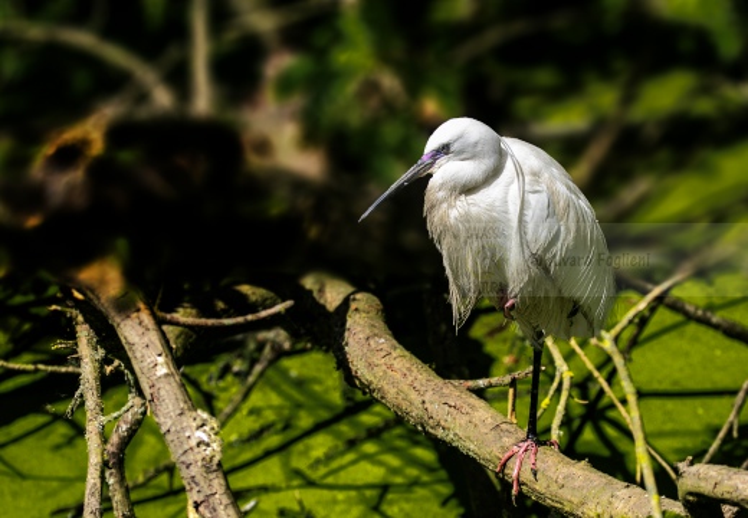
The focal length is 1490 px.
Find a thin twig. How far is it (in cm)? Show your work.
Pixel: (617, 403)
Endpoints: (570, 340), (673, 481)
Size in pixels = sqrt((673 - 570)^2 + (481 - 340)^2) = 175 px
Actual size: about 16.6 cm
Distance = focal length * actual size / size in pixels = 1490 * 16.6 / 175 = 141.3 cm
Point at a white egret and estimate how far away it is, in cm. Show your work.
Pixel: (512, 242)
Endpoints: (458, 118), (555, 446)
Size in pixels = sqrt((555 - 458)^2 + (446 - 118)^2) = 342 px
Actual size: about 30.4 cm
Distance = focal length * actual size / size in pixels = 1490 * 30.4 / 342 = 132.4 cm
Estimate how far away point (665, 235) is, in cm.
189.1
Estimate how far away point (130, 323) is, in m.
1.243
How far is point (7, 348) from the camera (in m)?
1.503
